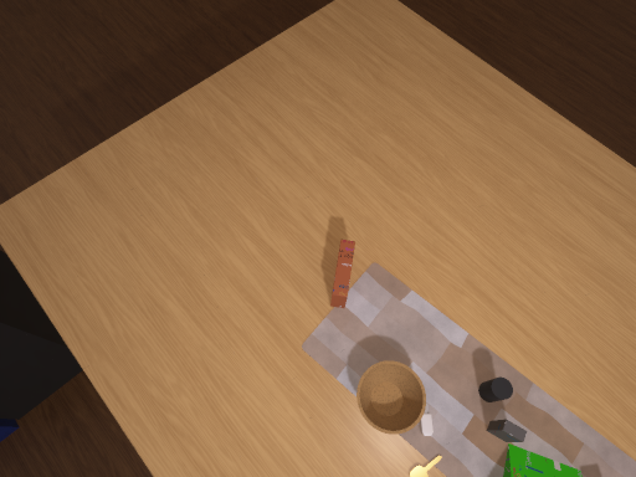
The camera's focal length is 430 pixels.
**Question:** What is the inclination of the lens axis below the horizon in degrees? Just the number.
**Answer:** 65

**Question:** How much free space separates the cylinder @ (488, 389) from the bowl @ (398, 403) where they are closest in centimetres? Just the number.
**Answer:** 10

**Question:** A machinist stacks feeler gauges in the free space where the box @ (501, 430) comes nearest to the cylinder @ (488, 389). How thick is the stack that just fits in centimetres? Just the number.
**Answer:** 3

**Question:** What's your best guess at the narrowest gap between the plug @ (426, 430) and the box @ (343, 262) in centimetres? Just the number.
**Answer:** 19

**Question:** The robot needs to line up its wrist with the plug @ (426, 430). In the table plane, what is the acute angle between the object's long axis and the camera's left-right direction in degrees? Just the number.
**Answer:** 89

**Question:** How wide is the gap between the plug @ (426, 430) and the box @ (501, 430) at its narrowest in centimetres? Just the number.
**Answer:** 8

